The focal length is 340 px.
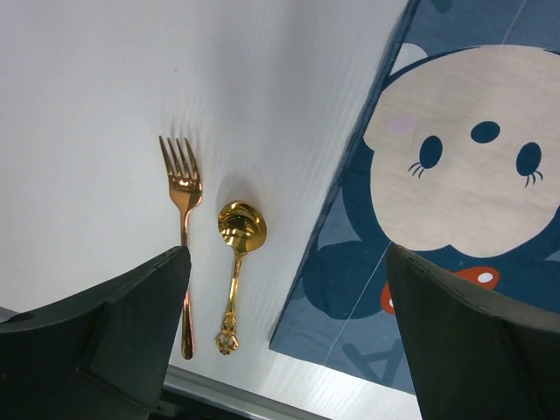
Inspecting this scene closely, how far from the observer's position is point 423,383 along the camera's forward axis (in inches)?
4.30

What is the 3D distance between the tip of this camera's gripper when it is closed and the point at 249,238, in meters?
0.092

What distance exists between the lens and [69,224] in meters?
0.266

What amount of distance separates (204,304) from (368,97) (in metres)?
0.203

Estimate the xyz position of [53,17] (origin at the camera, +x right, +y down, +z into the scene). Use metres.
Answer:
(-0.137, -0.115, 0.201)

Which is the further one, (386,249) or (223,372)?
(223,372)

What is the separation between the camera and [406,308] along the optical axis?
0.124 m

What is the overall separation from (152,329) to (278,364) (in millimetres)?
221

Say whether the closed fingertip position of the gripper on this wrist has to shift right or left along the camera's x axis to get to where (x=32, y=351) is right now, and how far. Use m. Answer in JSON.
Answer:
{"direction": "left", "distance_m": 0.045}

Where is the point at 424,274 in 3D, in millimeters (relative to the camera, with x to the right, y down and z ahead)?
(44, 20, 107)

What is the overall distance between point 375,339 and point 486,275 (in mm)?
97

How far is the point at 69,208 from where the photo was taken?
0.851ft

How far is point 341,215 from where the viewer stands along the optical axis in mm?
229

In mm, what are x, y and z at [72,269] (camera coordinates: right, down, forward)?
(-179, 49, 286)

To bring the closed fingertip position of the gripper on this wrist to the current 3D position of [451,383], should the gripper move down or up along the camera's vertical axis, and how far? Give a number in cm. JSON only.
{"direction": "down", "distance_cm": 2.7}

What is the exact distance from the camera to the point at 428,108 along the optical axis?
0.633 feet

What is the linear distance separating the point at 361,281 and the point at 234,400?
0.629 ft

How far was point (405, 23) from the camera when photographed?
0.582 ft

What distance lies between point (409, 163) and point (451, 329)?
13.6cm

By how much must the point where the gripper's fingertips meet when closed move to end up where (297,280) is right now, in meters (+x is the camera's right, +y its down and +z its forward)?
(0.009, 0.034, 0.109)

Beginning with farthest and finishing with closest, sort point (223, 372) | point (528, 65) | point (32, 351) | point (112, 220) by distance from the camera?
point (223, 372) > point (112, 220) > point (528, 65) > point (32, 351)

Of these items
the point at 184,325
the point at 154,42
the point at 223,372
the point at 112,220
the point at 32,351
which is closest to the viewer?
the point at 32,351

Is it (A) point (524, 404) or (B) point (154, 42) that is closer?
(A) point (524, 404)

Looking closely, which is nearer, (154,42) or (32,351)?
(32,351)

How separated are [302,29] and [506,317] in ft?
0.560

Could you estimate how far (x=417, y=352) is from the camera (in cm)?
11.4

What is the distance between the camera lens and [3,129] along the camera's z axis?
0.237 m
